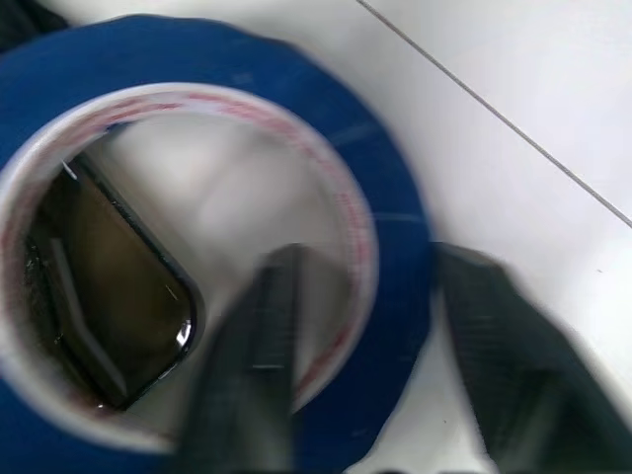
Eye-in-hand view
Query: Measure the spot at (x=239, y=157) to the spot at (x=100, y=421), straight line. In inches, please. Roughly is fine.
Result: 3 in
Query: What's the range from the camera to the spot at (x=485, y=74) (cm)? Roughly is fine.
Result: 13 cm
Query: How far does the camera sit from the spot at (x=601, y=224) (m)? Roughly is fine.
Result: 0.13 m
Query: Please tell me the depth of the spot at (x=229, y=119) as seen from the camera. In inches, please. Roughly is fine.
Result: 4 in
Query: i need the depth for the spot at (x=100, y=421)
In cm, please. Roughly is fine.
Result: 8 cm
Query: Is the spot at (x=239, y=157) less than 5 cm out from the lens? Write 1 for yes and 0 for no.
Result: 0
